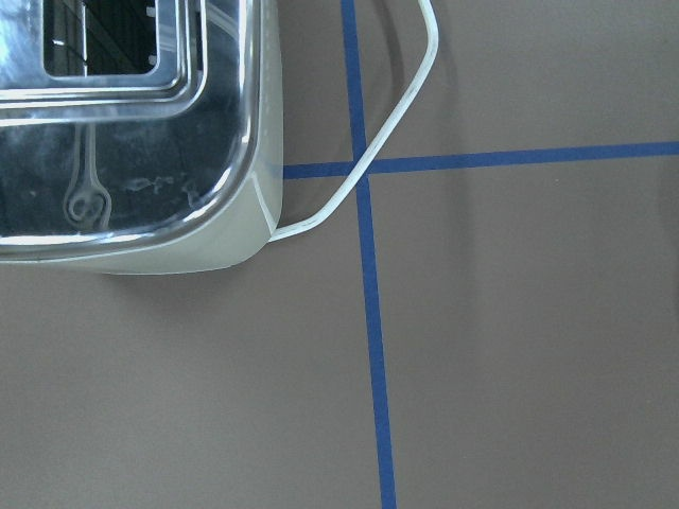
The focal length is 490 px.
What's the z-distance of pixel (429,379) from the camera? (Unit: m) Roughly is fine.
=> 0.34 m.
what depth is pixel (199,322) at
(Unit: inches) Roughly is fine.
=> 13 in.
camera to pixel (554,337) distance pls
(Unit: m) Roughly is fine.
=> 0.35 m.
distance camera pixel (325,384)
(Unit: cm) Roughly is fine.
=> 34 cm.
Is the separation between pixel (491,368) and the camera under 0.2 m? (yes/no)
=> No.
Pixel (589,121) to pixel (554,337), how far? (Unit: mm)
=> 159 mm.
